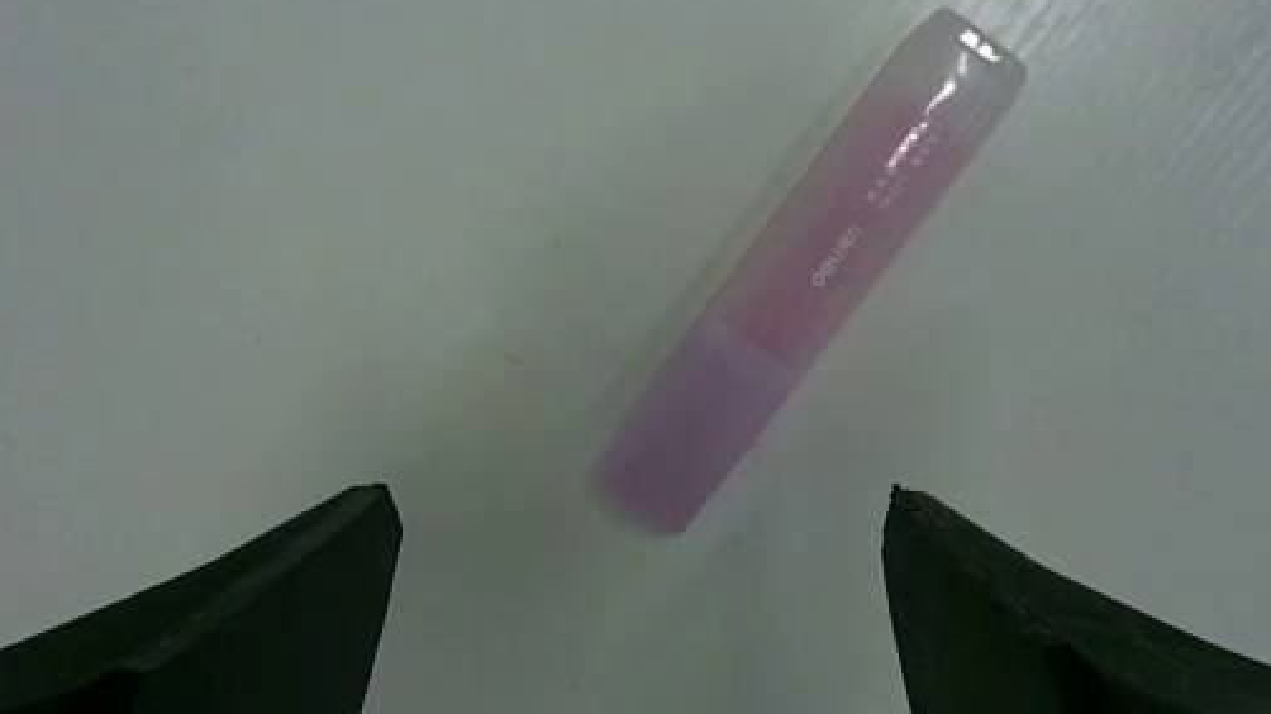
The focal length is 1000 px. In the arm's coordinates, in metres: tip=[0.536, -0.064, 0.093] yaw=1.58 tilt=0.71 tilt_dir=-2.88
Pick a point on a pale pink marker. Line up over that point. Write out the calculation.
Pale pink marker: pixel (950, 84)
Going straight down, the gripper lands at: (699, 430)
Error right in the image ≈ 0.048 m
Error up in the image ≈ 0.069 m
Image right, in the arm's axes = (cos(yaw), sin(yaw)) = (cos(1.58), sin(1.58)) = (-0.009, 1.000)
Image up, in the arm's axes = (-sin(yaw), cos(yaw)) = (-1.000, -0.009)
Move = error right × image right + error up × image up = 0.048 × (-0.009, 1.000) + 0.069 × (-1.000, -0.009) = (-0.069, 0.047) m
New position = tip + move = (0.536, -0.064) + (-0.069, 0.047) = (0.467, -0.017) m
Length of the move = √((-0.069)² + 0.047²) = 0.083 m
Lined up already (within 0.02 m)? 0.083 ≥ 0.02, so no
